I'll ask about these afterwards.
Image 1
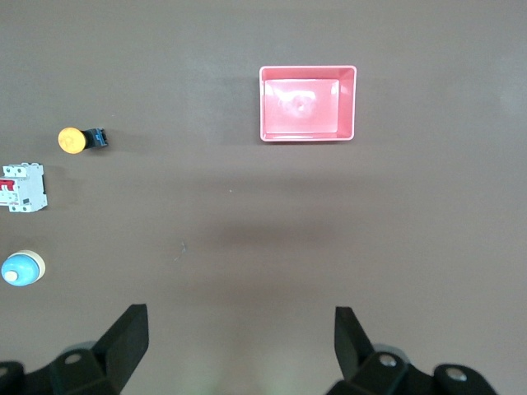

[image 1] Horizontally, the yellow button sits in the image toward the left.
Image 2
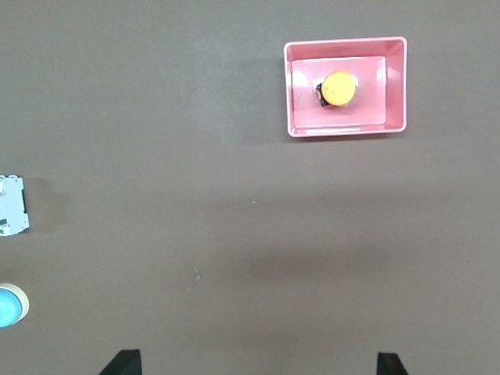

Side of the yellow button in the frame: right.
